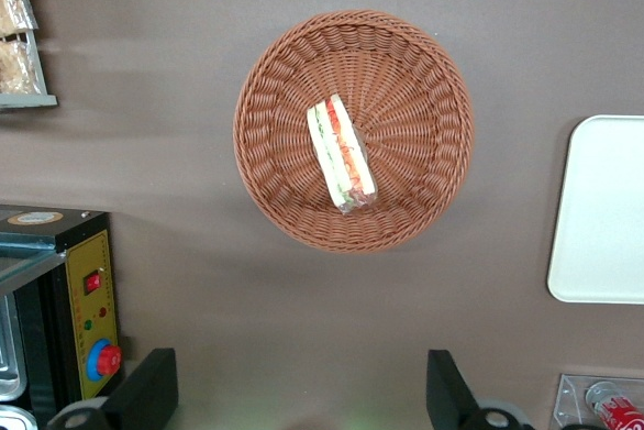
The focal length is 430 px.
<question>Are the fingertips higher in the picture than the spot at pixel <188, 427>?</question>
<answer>yes</answer>
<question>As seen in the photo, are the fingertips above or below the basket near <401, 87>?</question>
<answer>below</answer>
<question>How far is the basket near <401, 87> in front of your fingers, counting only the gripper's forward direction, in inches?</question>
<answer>16.1 inches</answer>
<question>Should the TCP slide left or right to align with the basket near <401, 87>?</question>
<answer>right</answer>
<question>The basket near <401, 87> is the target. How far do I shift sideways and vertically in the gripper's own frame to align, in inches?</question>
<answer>right 3.8 inches / up 6.1 inches</answer>
